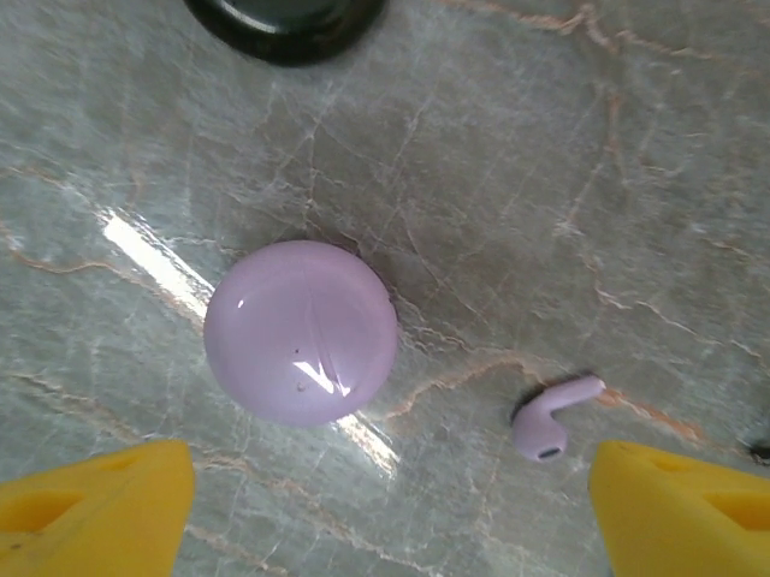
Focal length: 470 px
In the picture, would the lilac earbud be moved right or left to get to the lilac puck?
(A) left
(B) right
(A)
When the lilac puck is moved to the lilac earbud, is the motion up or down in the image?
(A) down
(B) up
(A)
